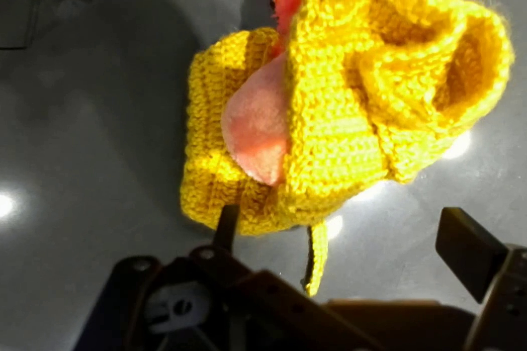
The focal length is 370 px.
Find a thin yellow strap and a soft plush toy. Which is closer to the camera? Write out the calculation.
Thin yellow strap: pixel (319, 244), depth: about 28.5 cm
Soft plush toy: pixel (336, 99), depth: about 18.9 cm
Compare the depths: 18.9 < 28.5
Answer: soft plush toy
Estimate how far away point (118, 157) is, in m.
0.285
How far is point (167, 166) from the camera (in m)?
0.286
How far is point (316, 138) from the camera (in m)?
0.188
